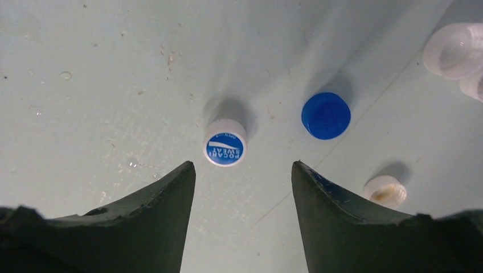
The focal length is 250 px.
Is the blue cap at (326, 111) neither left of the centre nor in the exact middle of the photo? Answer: yes
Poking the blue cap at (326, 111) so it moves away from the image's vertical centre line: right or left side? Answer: left
